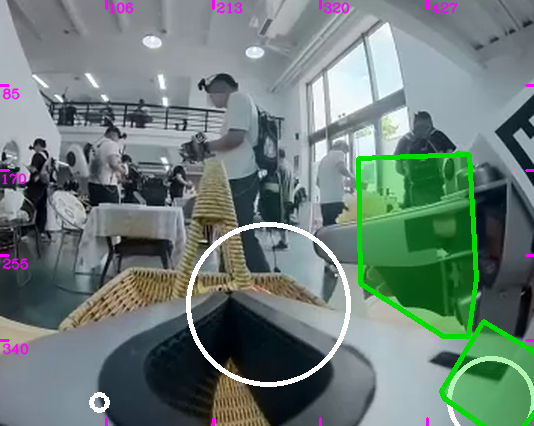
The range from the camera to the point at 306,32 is 4.60 metres.
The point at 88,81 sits 4.44 metres from the camera.
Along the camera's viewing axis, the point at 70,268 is 1.66 metres out.
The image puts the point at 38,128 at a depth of 2.43 metres.
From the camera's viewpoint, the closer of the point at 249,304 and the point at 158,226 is the point at 249,304.
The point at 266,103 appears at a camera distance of 6.40 metres.
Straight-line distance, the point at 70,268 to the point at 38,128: 2.81 metres.
